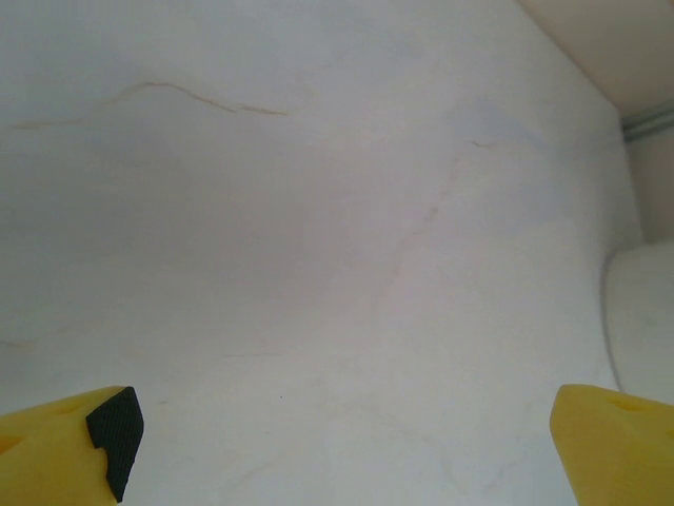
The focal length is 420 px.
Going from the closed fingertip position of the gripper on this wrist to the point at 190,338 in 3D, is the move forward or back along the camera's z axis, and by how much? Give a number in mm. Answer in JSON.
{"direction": "forward", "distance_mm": 67}

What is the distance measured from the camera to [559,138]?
472mm

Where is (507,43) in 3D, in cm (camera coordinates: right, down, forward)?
(17.7, -21.8, 42.9)

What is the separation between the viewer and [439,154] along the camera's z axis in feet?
0.990

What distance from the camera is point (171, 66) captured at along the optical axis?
18.0 cm

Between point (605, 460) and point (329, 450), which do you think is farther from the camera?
point (329, 450)

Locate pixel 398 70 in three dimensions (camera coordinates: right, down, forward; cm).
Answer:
(4.3, -12.9, 29.2)

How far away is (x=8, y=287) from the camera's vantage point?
5.05 inches

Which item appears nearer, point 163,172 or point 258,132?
point 163,172

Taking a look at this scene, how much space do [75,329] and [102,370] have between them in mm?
17

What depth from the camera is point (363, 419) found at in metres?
0.206

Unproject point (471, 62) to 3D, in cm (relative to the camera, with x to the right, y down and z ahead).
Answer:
(11.9, -16.9, 36.7)

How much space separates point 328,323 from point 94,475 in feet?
0.438

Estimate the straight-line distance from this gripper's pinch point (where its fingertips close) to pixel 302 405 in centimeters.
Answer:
10.0

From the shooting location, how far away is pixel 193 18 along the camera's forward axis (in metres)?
0.192

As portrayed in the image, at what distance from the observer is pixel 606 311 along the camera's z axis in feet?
1.439

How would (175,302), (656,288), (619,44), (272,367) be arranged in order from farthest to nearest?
(619,44) → (656,288) → (272,367) → (175,302)

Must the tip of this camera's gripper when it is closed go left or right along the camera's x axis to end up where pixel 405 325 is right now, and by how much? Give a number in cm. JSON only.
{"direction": "right", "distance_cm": 3.8}

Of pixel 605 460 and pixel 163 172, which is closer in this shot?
pixel 605 460

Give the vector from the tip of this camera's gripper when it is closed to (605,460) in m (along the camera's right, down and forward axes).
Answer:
(0.048, 0.004, -0.018)

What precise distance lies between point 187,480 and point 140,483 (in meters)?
0.016

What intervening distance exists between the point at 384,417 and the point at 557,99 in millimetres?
456

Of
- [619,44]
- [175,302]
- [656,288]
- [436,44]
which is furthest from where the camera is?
[619,44]

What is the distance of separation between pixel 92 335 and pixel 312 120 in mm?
151

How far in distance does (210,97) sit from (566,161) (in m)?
0.425

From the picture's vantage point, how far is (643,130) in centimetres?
69.3

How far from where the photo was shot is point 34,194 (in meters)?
0.138
